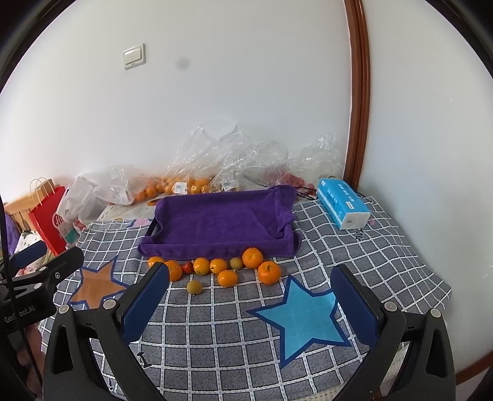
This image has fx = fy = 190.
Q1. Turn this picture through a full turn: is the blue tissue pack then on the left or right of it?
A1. right

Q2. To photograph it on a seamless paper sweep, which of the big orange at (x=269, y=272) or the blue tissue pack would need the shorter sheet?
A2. the big orange

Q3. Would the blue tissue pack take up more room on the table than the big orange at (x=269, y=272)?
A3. yes

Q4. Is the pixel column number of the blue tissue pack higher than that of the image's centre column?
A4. yes

